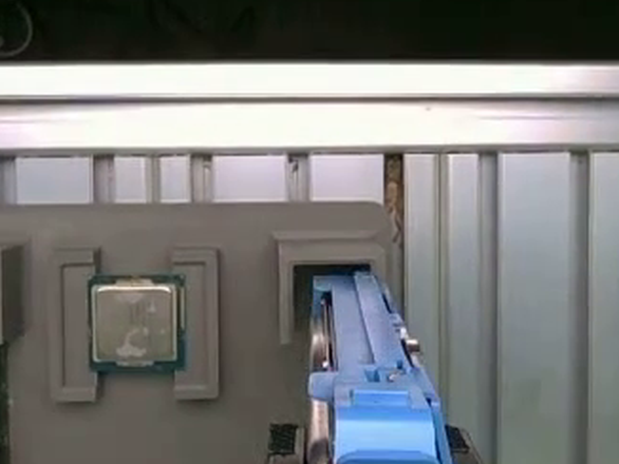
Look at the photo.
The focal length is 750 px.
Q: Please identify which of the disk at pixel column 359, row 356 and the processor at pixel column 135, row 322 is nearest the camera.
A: The disk
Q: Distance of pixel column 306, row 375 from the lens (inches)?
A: 12.2 in
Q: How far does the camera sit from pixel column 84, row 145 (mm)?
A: 305 mm
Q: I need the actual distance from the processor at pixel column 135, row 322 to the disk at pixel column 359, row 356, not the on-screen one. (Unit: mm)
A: 146 mm
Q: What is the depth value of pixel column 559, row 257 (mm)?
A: 319 mm
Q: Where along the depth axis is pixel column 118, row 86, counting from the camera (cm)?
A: 30.3 cm
